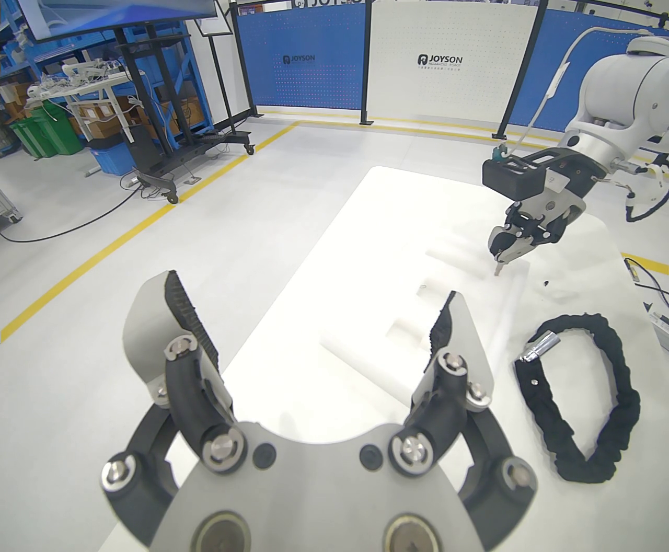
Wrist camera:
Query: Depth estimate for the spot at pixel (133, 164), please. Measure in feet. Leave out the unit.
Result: 7.3
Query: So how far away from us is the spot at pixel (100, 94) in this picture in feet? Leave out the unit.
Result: 5.8
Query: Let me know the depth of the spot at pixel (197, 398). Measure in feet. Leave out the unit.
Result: 0.2
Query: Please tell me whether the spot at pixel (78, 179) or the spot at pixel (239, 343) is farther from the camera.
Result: spot at pixel (78, 179)
